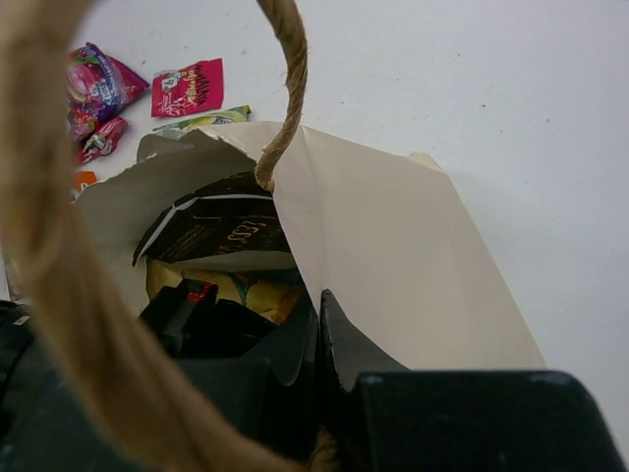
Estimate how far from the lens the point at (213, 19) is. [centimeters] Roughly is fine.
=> 59
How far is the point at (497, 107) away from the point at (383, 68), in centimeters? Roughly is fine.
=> 16
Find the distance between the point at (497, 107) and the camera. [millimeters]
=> 474
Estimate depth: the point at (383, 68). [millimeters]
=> 516
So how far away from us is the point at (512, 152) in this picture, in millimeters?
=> 455
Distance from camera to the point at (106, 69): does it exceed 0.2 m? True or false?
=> true
